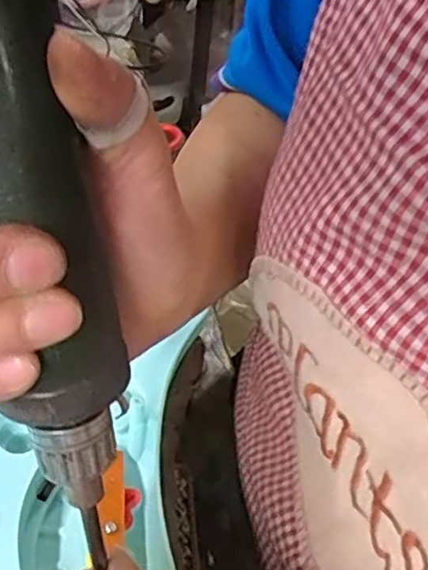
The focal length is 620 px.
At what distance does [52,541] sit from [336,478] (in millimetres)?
136

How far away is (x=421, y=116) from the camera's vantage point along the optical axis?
0.541ft

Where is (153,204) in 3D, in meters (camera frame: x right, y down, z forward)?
(-0.019, -0.024, 0.182)

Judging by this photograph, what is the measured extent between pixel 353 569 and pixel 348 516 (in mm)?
15

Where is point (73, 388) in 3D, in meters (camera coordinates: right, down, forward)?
(-0.039, 0.028, 0.167)

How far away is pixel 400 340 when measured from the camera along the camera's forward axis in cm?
17.2

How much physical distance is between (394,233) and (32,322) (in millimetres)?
95

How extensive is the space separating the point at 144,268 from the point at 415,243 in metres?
0.074

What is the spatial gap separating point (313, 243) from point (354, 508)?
0.284 feet

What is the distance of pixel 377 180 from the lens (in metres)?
0.173

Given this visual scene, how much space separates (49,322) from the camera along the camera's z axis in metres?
0.151

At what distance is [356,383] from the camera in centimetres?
19.7

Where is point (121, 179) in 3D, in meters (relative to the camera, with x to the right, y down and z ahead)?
(-0.027, -0.031, 0.175)

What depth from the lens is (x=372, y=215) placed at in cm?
17.3

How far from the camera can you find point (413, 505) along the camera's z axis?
0.586 feet

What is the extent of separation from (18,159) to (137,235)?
4.9 cm

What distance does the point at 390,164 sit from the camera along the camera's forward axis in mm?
169

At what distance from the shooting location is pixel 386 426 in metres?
0.191
